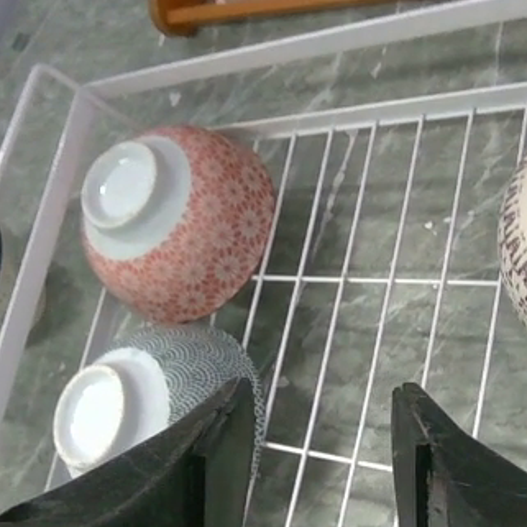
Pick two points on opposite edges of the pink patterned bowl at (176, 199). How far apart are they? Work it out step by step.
Actual span ≈ 9.5 cm
Edge pixels: (84, 224), (271, 224)
Apparent span = 271 - 84 = 187 px
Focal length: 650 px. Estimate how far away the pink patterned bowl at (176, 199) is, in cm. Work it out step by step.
Depth = focal length × actual span / apparent span = 650 × 9.5 / 187 = 33.0 cm
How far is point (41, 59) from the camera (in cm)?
62.5
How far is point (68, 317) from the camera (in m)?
0.492
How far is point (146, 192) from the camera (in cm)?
31.5
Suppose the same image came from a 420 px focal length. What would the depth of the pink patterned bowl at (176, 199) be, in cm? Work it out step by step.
Depth = focal length × actual span / apparent span = 420 × 9.5 / 187 = 21.3 cm
